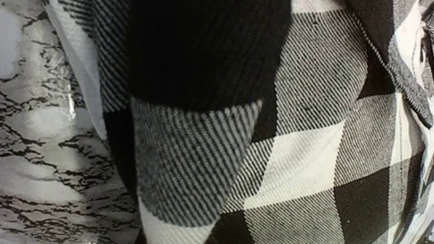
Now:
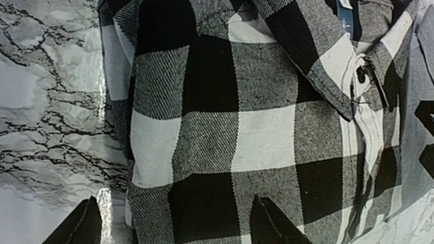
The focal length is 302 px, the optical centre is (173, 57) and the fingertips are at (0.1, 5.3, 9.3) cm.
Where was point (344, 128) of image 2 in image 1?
[397, 127]
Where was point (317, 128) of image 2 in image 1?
[369, 134]
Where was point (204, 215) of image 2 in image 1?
out of view
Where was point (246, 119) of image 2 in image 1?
[285, 146]
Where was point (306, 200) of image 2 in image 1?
[349, 231]
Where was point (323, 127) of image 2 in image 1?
[377, 132]
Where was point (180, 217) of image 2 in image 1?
out of view
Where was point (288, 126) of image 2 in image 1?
[338, 138]
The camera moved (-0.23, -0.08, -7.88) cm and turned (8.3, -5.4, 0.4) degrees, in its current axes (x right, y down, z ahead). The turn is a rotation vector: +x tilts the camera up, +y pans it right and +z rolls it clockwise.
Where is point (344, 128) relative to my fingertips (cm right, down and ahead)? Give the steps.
Match in image 1: (397, 127)
Lens distortion: too large to triangulate
Estimated depth ~ 16.4 cm
Right of the camera ~ 10.7 cm
Down from the camera ~ 4.4 cm
Offset = (right, down, depth) - fingertips = (10.7, 4.4, 16.4) - (0.1, 5.3, 9.3) = (10.6, -0.9, 7.1) cm
Would the fingertips close on that exact spot? no
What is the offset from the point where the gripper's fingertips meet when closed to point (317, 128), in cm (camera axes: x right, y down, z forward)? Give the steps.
Match in image 1: (369, 134)
Lens distortion: too large to triangulate
Estimated depth ~ 15.8 cm
Right of the camera ~ 8.3 cm
Down from the camera ~ 4.1 cm
Offset = (right, down, depth) - fingertips = (8.3, 4.1, 15.8) - (0.1, 5.3, 9.3) = (8.2, -1.2, 6.5) cm
Would the fingertips close on that exact spot? no
